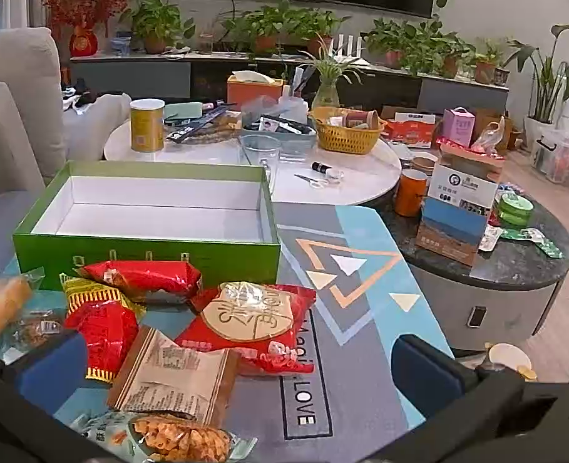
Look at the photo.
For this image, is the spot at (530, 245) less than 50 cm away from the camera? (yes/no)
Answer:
No.
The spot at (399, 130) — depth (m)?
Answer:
It's about 2.522 m away.
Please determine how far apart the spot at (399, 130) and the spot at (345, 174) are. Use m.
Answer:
Around 1.602 m, point to point.
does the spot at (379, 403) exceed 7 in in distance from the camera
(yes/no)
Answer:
Yes.
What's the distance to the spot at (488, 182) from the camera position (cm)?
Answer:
84.9 cm or so.
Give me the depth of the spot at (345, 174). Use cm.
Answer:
It's roughly 106.5 cm from the lens.
